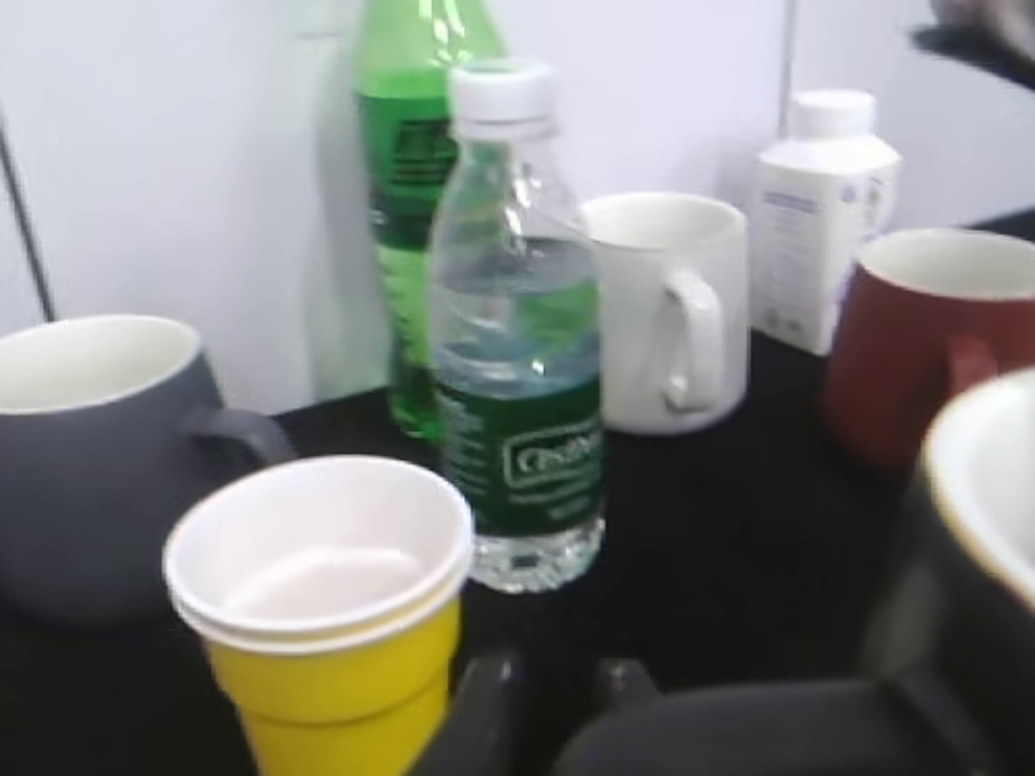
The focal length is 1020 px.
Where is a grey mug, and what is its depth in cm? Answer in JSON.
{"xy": [67, 459], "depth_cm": 31.4}
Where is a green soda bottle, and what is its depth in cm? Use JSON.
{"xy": [413, 181], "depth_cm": 39.6}
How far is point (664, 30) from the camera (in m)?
0.528
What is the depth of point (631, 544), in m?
0.379
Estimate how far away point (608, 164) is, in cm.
54.1
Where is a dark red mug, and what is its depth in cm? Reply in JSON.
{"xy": [938, 335], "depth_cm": 38.2}
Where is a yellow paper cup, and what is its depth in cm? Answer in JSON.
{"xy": [330, 638], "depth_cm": 21.9}
